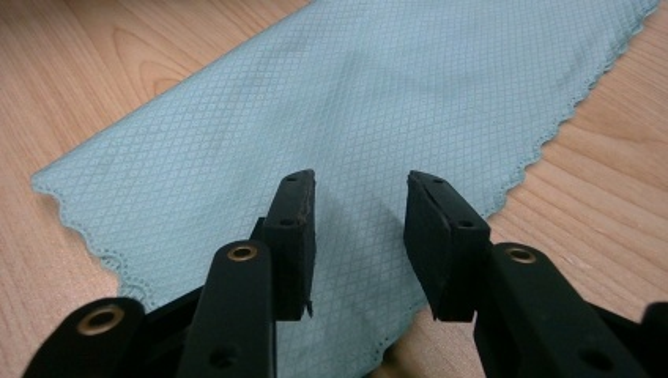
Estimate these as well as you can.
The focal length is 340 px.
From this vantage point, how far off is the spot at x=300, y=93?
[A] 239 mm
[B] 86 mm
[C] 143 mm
[C] 143 mm
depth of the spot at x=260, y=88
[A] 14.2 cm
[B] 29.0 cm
[A] 14.2 cm
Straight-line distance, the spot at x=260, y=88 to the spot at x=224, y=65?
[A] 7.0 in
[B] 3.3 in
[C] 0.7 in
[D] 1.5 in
[C] 0.7 in
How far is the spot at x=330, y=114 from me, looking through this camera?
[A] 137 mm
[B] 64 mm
[A] 137 mm
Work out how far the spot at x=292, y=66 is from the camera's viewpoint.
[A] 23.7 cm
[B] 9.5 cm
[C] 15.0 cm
[C] 15.0 cm
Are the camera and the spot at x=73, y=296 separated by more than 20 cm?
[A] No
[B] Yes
[A] No
